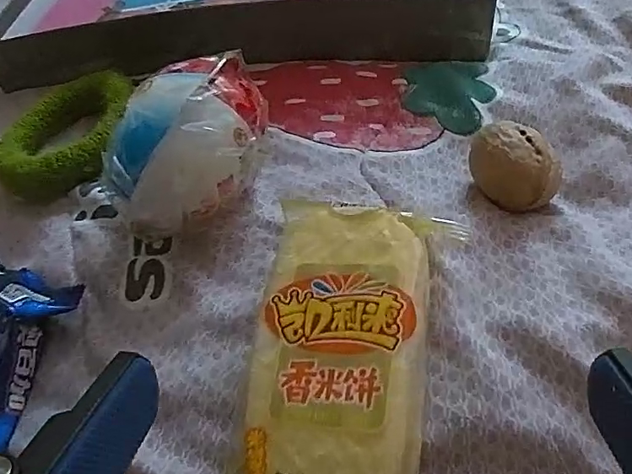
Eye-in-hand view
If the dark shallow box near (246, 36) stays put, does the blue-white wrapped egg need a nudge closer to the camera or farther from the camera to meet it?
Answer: farther
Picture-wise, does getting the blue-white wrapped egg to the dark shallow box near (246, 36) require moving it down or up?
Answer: up
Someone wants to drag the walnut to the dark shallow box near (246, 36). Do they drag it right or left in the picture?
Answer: left
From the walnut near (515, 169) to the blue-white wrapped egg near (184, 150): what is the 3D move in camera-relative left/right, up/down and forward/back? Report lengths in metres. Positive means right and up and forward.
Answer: [-0.102, 0.004, -0.021]
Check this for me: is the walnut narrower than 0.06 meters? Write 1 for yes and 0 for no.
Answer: 1
